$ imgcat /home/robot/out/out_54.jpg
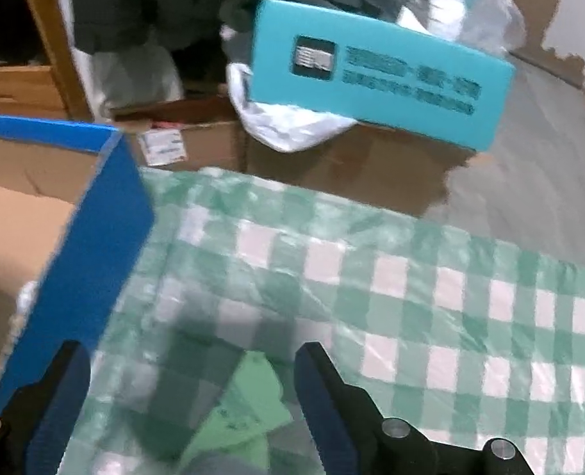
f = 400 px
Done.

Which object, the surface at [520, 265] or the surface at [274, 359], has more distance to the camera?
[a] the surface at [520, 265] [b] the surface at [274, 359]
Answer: a
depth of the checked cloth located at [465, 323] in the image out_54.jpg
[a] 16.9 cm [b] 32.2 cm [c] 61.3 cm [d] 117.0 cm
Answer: b
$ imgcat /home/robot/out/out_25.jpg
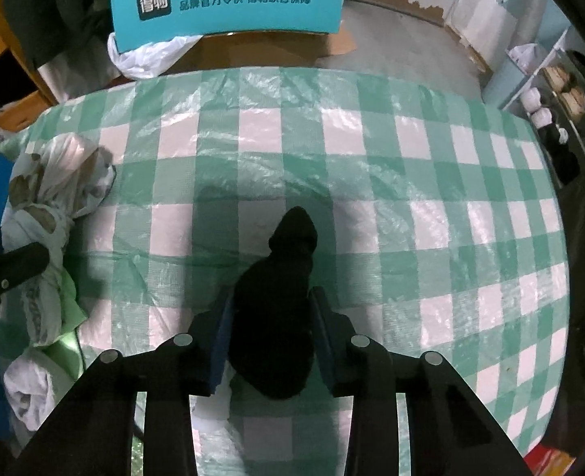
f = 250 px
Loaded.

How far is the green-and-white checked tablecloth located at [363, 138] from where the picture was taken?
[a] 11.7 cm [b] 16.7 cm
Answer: b
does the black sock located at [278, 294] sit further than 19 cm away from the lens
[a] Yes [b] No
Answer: b
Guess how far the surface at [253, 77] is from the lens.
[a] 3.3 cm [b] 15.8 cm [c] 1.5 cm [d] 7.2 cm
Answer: b
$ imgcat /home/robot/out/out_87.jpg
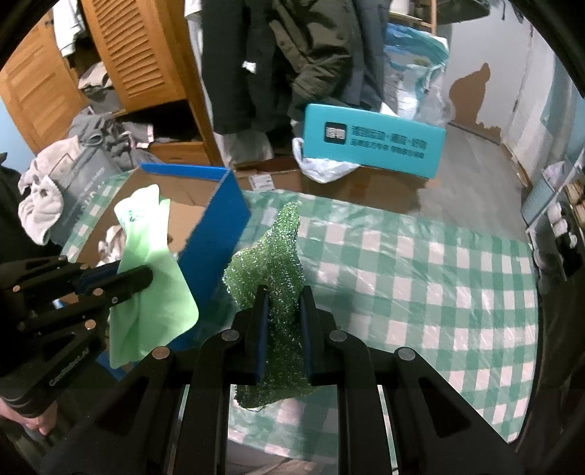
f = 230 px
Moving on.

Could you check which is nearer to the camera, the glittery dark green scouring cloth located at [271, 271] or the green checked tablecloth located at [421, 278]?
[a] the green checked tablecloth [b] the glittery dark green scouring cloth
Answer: b
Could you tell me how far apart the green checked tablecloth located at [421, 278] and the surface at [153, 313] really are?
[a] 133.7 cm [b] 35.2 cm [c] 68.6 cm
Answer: b
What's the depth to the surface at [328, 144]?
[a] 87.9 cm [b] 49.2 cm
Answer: b
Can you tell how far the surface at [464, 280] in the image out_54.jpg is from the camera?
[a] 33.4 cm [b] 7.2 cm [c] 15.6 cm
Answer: a
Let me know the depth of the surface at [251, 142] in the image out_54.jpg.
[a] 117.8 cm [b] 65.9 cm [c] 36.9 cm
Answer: b
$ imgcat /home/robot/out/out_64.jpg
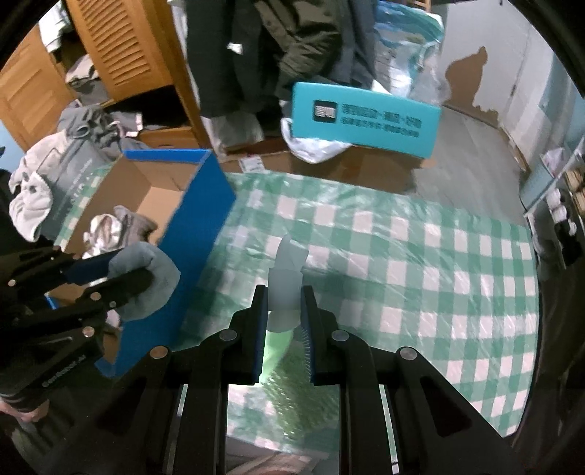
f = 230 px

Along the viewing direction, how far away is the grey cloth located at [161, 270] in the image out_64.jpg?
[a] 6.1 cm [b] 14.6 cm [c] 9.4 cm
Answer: b
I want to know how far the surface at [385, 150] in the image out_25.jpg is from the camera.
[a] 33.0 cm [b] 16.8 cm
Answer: b
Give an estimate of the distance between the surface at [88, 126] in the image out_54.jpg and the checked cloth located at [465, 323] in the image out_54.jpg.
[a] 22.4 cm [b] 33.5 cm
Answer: b
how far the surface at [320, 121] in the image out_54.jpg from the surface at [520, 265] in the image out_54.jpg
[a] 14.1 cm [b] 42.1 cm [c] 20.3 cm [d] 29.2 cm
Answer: d
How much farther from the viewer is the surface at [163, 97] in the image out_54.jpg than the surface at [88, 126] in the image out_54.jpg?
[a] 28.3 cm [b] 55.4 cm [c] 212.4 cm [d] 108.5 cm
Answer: b
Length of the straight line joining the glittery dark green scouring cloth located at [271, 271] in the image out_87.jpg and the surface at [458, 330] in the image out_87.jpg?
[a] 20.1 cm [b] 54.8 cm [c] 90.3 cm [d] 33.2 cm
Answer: d
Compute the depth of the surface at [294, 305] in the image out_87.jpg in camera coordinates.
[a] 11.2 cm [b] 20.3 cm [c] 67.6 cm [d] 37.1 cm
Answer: a
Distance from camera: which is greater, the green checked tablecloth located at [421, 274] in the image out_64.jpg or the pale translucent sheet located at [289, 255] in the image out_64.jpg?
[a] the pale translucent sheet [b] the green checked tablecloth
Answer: b
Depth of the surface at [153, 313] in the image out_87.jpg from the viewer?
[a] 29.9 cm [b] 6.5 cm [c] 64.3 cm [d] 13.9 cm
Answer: d
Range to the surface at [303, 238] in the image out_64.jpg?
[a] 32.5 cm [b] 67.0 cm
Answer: a
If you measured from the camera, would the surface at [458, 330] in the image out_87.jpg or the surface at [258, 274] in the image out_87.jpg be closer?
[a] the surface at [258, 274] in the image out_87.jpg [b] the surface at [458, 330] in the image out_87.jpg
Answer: a
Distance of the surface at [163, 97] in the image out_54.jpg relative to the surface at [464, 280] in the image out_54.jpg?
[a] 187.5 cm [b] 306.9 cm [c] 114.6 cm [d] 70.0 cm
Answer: d
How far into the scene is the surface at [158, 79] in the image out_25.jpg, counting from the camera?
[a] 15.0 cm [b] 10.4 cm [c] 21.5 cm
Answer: a
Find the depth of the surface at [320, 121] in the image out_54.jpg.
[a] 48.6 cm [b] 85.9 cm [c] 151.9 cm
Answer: a
